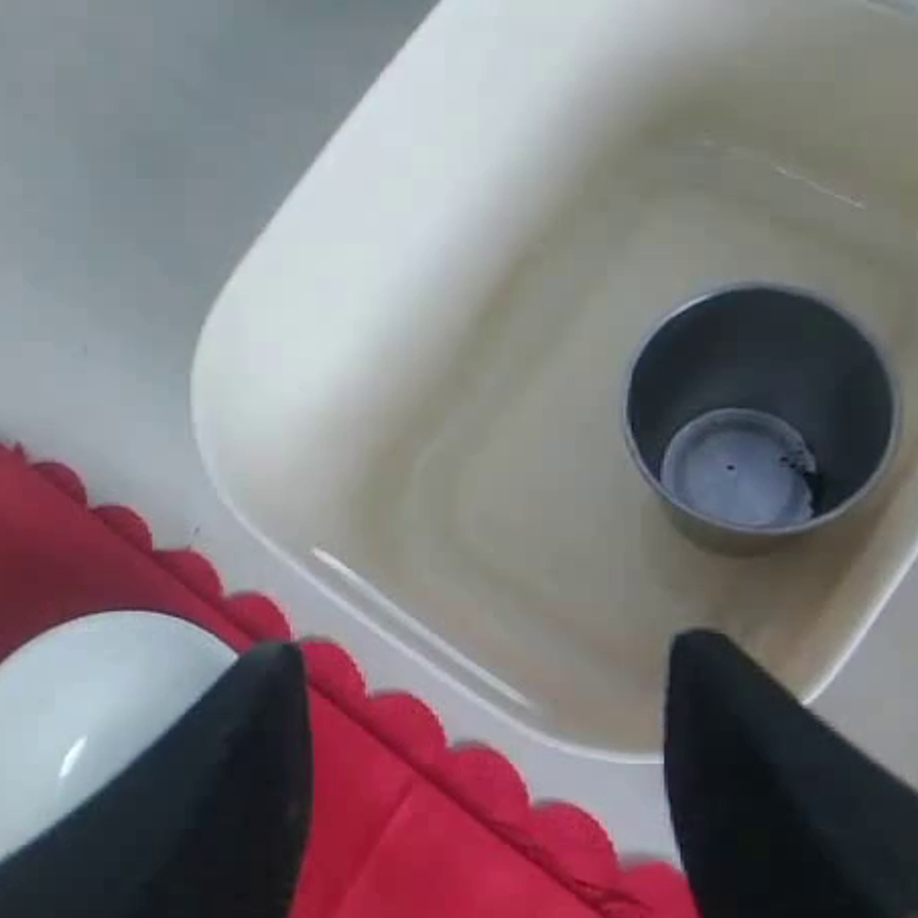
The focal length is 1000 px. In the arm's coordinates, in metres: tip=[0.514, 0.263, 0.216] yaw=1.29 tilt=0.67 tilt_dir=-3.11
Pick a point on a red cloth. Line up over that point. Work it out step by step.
Red cloth: pixel (429, 858)
Going straight down, the gripper lands at: (621, 716)
Offset right in the image: about -0.065 m
Offset up in the image: about -0.047 m
Image right, in the arm's axes = (cos(yaw), sin(yaw)) = (cos(1.29), sin(1.29)) = (0.277, 0.961)
Image up, in the arm's axes = (-sin(yaw), cos(yaw)) = (-0.961, 0.277)
Move = offset right * image right + offset up * image up = -0.065 * (0.277, 0.961) + (-0.047) * (-0.961, 0.277) = (0.027, -0.075) m
Goal = tip + move = (0.514, 0.263) + (0.027, -0.075) = (0.541, 0.188) m
Distance to move = sqrt(0.027^2 + (-0.075)^2) = 0.080 m
Already lined up (within 0.02 m)? 0.080 >= 0.02, so no
